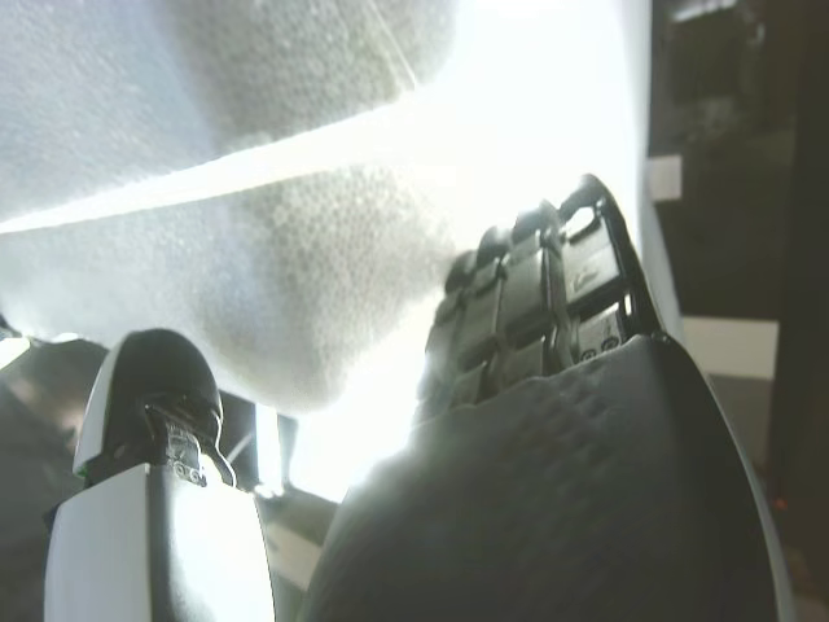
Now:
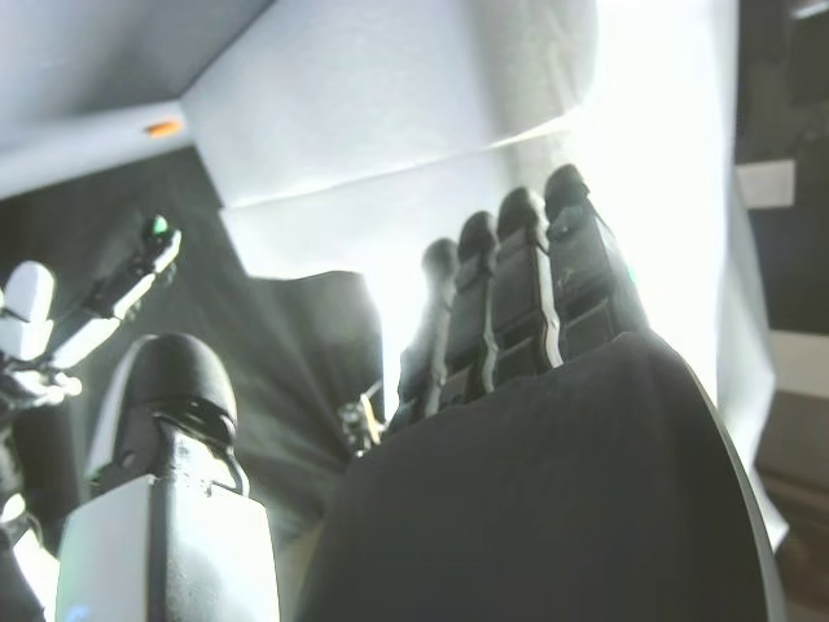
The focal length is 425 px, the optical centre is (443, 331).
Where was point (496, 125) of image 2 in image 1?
[226, 117]
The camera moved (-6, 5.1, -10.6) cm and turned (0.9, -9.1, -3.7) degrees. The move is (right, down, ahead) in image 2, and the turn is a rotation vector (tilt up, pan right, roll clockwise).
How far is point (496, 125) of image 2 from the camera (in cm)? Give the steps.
Match in image 1: (226, 117)
Lens distortion: small
With the camera's turn undone = (226, 117) rotated by (-0.9, 9.1, 3.7) degrees = (319, 128)
Disparity in x = 319 - 496 = -177 px
Pixels from centre = 319 - 443 = -124 px
Depth = (focal length * move right - pixels from centre * move ahead) / disparity = (425 * (-6) - (-124) * (-10.6)) / (-177) = (-2550 - 1314.4) / (-177) = -3864.4 / (-177) = 21.8 cm
